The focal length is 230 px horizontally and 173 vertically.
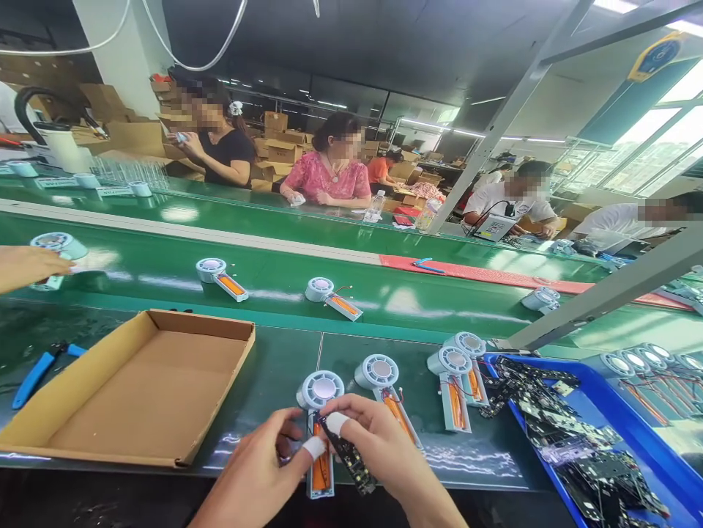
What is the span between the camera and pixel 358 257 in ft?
2.524

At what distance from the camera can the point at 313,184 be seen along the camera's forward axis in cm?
117.6

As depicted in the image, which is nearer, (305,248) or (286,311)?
(286,311)

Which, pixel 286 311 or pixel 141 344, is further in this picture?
pixel 286 311

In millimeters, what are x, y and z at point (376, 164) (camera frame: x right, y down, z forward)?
(303, -1653, 2898)

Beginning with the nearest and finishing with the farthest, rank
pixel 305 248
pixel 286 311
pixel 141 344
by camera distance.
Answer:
pixel 141 344, pixel 286 311, pixel 305 248

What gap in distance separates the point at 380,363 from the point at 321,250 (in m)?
0.500

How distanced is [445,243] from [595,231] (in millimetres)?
998

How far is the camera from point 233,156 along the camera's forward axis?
1.249 m

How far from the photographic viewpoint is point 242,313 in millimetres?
471

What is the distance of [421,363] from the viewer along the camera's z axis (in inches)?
17.90

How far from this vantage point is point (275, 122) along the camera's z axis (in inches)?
160.16

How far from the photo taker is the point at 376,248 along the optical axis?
1.274 metres

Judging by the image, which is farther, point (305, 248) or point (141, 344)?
point (305, 248)

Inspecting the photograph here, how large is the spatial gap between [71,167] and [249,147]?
0.761m

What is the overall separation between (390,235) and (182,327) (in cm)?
98.9

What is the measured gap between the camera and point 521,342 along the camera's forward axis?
52.9cm

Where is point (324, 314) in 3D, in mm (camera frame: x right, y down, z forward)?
(-64, 153, 527)

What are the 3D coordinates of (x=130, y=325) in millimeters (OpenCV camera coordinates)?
(-335, 124, 332)

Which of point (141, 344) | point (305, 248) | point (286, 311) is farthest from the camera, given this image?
point (305, 248)

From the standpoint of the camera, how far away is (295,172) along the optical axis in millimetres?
1160

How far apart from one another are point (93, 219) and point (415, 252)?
4.373ft

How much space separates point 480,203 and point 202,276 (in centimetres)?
170.7
